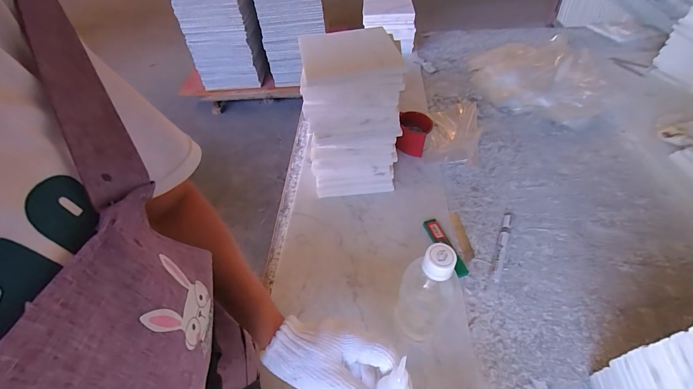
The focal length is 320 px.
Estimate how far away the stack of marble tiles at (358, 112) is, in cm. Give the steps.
Opposite edges: (349, 30), (363, 194)
Real span across the line of sight ≈ 30.2 cm
Span in the image = √((363 - 349)² + (194 - 30)²) = 165 px
Distance from the camera = focal length · real span / span in the image = 320 · 30.2 / 165 = 58.6 cm
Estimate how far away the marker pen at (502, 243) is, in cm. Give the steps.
Opposite edges: (509, 212), (494, 282)
Real span across the line of sight ≈ 12.6 cm
Span in the image = √((509 - 494)² + (282 - 212)²) = 72 px
Distance from the camera = focal length · real span / span in the image = 320 · 12.6 / 72 = 56.0 cm
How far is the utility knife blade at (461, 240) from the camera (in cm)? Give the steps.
Opposite edges: (453, 212), (469, 262)
Real span across the line of sight ≈ 9.6 cm
Span in the image = √((469 - 453)² + (262 - 212)²) = 52 px
Distance from the camera = focal length · real span / span in the image = 320 · 9.6 / 52 = 59.1 cm
